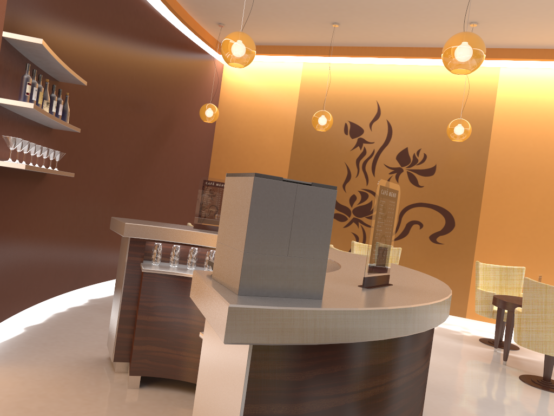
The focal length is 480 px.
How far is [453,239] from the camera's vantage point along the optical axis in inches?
286

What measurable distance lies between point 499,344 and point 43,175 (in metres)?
5.63

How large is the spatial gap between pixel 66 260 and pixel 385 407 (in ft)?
14.7

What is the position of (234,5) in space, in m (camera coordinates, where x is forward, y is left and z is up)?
(6.55, 0.58, 2.76)

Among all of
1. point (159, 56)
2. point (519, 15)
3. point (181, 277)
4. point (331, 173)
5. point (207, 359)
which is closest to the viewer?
point (207, 359)

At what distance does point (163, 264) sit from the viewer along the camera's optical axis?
11.7 ft

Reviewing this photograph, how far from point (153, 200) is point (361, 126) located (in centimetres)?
350

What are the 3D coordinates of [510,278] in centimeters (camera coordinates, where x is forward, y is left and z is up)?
(646, -314, -94)

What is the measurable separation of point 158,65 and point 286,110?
2396 millimetres

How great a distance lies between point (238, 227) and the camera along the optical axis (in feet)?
4.51

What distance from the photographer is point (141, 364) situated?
3.27m

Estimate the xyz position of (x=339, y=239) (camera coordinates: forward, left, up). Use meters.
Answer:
(7.87, -1.02, -0.51)

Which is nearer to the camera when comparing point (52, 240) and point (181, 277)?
point (181, 277)

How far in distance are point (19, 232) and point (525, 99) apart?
676cm

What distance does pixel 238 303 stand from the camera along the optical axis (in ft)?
3.97

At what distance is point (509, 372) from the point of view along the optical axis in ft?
16.2

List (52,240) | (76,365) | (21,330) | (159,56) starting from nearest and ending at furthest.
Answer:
(76,365) → (21,330) → (52,240) → (159,56)

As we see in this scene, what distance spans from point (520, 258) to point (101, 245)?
580 cm

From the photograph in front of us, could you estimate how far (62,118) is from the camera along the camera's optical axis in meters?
4.38

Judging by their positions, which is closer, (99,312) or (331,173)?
(99,312)

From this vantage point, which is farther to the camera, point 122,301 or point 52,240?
point 52,240

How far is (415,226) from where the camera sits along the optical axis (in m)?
7.46

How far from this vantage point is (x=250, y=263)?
1.33 meters
